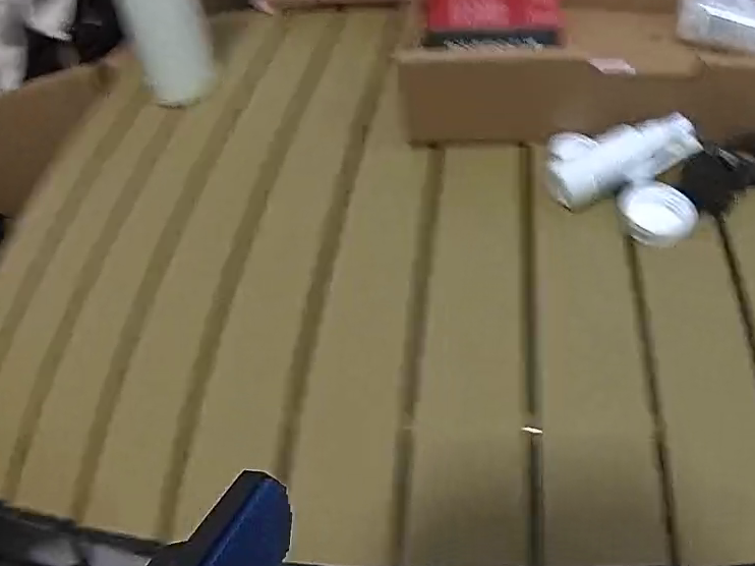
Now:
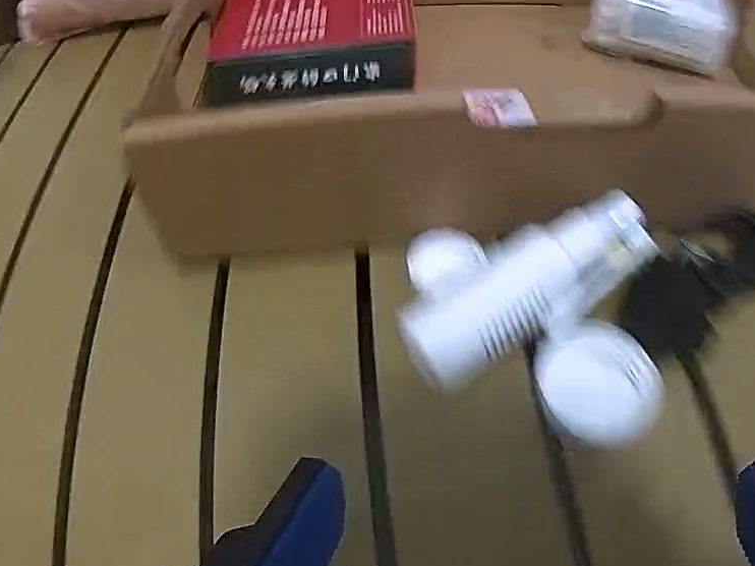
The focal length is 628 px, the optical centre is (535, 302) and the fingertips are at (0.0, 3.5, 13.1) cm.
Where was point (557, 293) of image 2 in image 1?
[637, 162]
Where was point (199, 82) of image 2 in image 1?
[422, 43]
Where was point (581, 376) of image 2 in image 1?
[647, 207]
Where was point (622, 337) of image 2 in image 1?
[676, 193]
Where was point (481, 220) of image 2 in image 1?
[594, 127]
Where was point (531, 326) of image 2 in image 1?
[621, 178]
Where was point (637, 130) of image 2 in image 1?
[692, 80]
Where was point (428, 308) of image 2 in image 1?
[561, 162]
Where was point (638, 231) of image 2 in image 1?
[689, 136]
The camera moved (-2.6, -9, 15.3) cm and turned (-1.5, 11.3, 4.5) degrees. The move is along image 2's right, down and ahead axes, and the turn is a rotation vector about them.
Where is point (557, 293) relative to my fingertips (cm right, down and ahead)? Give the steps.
Same point in image 1: (637, 162)
Lens distortion: small
With the camera's turn undone = (637, 162) rotated by (1.5, -11.3, -4.5) degrees = (501, 143)
Shift in y = 143 - 293 = -150 px
Pixels from centre = 143 - 302 = -159 px
Depth = (focal length · move down - pixels from centre · move ahead) / shift = (628 · (-9) - (-159) · 15.3) / (-150) = (-5652 - (-2432.7)) / (-150) = -3219.3 / (-150) = 21.5 cm
Right of the camera = (x - centre x) · depth / focal length = (557 - 535) · 21.5 / 628 = 0.8 cm
Down from the camera = (y - centre y) · depth / focal length = (293 - 302) · 21.5 / 628 = -0.3 cm
From the fingertips = (right, down, depth) - fingertips = (0.8, -0.3, 21.5) - (0.0, 3.5, 13.1) = (0.8, -3.8, 8.4) cm
Between the fingers? no
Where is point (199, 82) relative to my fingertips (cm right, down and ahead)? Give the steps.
Same point in image 1: (422, 43)
Lens distortion: too large to triangulate
Depth ≈ 25.5 cm
Right of the camera ≈ -16.0 cm
Down from the camera ≈ -10.5 cm
From the fingertips = (right, down, depth) - fingertips = (-16.0, -10.5, 25.5) - (0.0, 3.5, 13.1) = (-16.0, -14.0, 12.4) cm
Between the fingers? no
